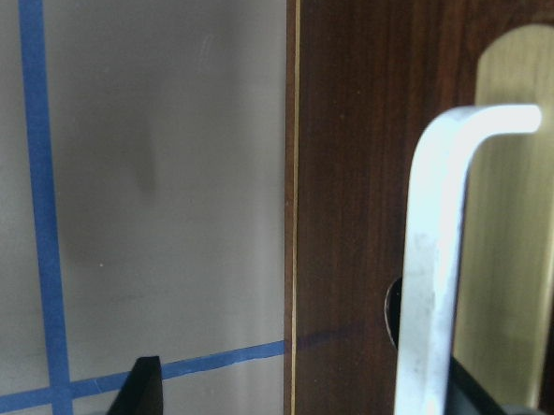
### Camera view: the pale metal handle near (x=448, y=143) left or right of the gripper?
Right, no doubt.

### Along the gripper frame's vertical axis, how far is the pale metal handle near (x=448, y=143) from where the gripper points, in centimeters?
Target offset 7.9 centimetres up.

